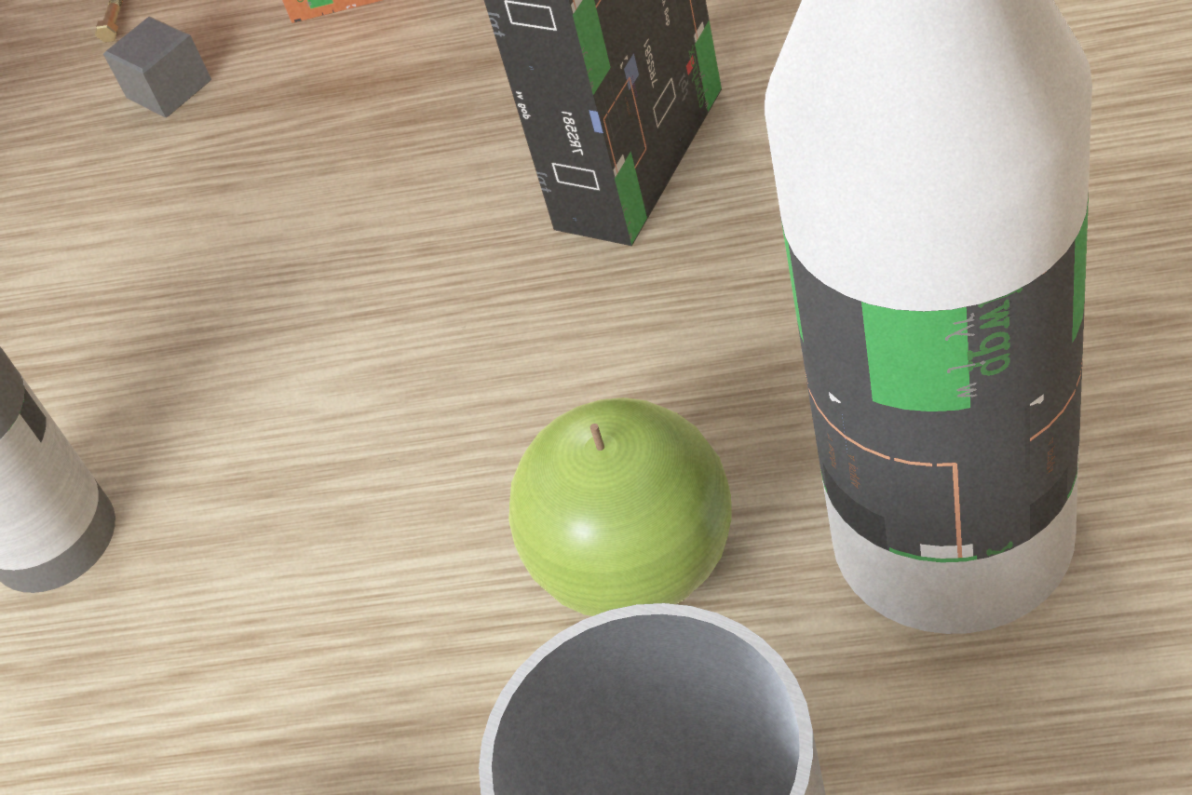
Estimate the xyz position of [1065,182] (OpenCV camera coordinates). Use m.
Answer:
(0.108, -0.049, 0.395)

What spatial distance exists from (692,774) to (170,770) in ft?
0.581

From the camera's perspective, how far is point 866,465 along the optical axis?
18.58 inches

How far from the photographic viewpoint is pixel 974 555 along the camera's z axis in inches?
19.33

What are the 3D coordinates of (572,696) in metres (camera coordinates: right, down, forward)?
(-0.006, 0.075, 0.431)

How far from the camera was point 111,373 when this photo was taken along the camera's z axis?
0.666 meters

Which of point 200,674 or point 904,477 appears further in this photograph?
point 200,674

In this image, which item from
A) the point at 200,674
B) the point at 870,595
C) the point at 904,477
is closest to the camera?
the point at 904,477

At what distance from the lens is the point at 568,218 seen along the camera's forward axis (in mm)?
656

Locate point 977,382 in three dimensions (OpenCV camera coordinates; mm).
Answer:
(96, -4, 431)

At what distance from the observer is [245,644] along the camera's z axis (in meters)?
0.573

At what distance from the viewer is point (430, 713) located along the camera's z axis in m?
0.543

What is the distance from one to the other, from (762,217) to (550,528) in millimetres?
191

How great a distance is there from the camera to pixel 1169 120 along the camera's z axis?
64.1 centimetres

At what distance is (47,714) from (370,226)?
22.9 cm

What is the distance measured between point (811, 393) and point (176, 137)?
0.380m

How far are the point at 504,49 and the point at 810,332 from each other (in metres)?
0.200

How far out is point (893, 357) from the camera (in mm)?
428

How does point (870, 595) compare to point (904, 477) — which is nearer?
point (904, 477)

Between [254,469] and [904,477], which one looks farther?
[254,469]

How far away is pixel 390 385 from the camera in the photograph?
63.3 cm

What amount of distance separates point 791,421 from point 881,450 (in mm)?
126

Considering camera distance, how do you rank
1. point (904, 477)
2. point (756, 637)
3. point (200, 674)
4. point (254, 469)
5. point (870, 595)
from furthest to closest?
point (254, 469) > point (200, 674) > point (870, 595) > point (904, 477) > point (756, 637)
